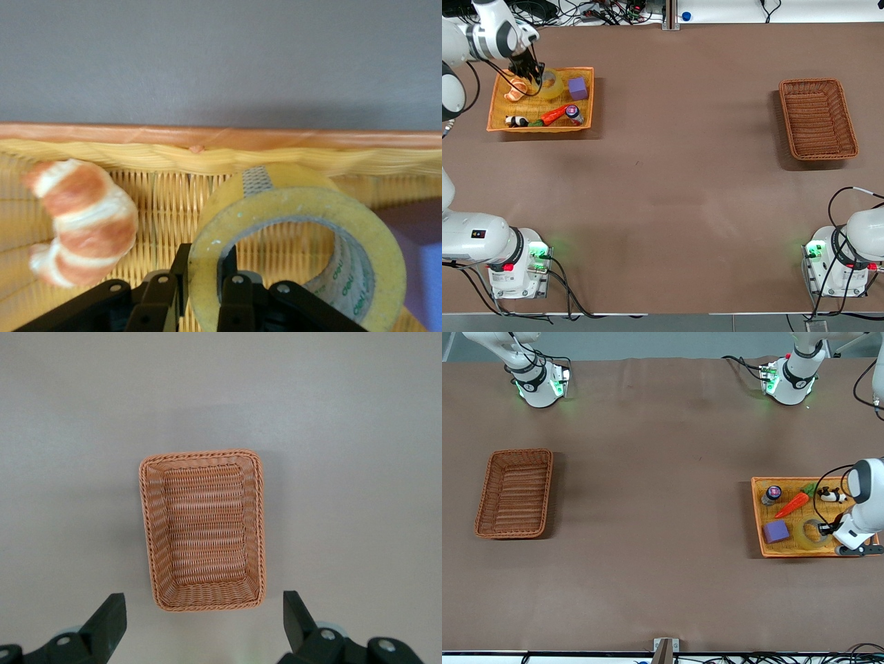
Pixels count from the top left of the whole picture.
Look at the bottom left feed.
Before the grasp: does the basket at pixel (203, 529) fit within a 18 cm grip aperture? -> no
